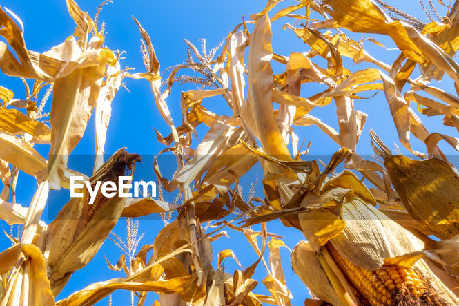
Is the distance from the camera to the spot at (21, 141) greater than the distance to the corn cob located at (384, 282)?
Yes.
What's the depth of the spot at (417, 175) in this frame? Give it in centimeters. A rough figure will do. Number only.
62
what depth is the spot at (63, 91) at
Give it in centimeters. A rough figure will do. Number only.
75
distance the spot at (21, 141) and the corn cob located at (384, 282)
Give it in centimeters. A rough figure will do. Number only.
56
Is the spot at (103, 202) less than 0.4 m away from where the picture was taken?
No.
